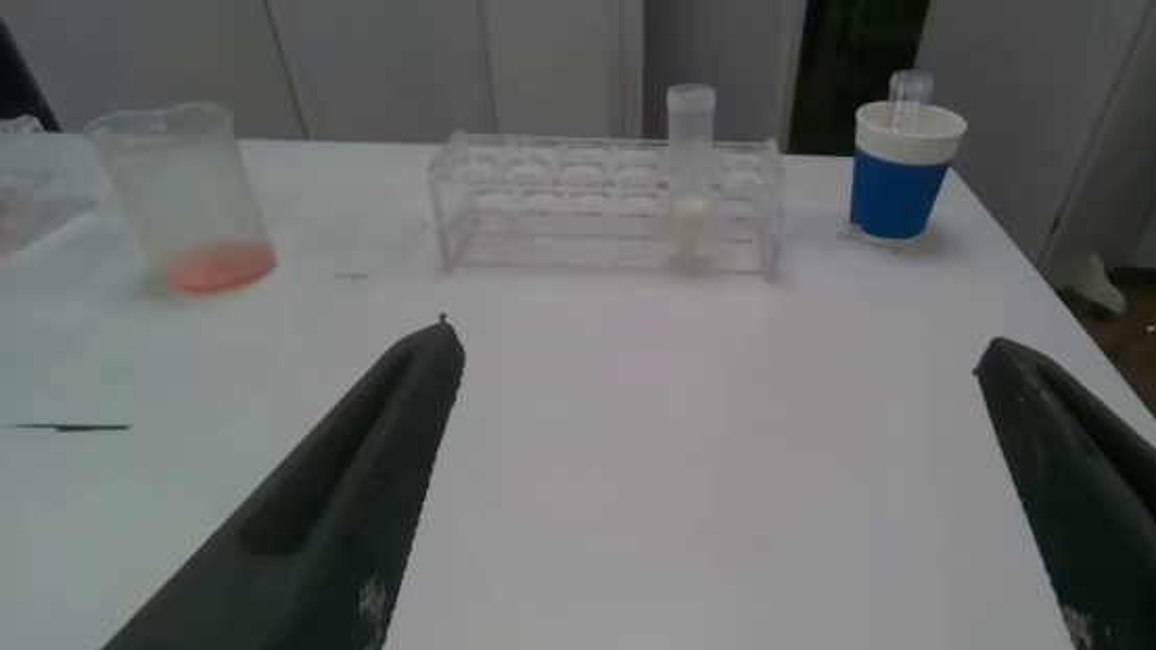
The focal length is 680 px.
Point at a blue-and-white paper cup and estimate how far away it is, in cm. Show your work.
Location: (904, 159)
Edge pixels: (853, 170), (944, 178)
Apparent size = √((944 - 853)² + (178 - 170)²) = 91 px
True size ≈ 6.5 cm
Distance from the camera = focal length · true size / apparent size = 680 · 6.5 / 91 = 48.6 cm
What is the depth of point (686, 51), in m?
1.239
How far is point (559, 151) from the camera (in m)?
0.505
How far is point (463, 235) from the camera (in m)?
0.481
